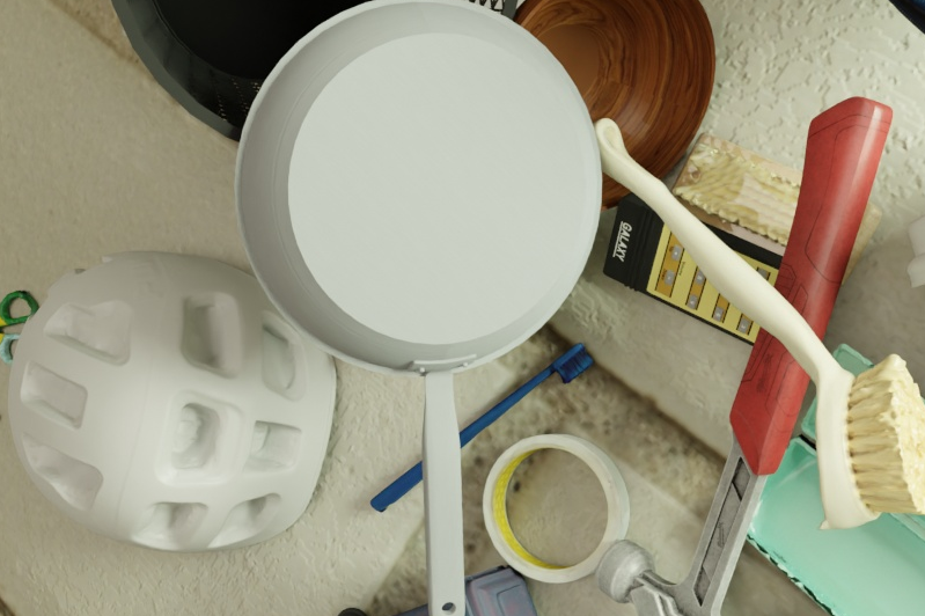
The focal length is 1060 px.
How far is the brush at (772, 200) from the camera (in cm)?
61.4
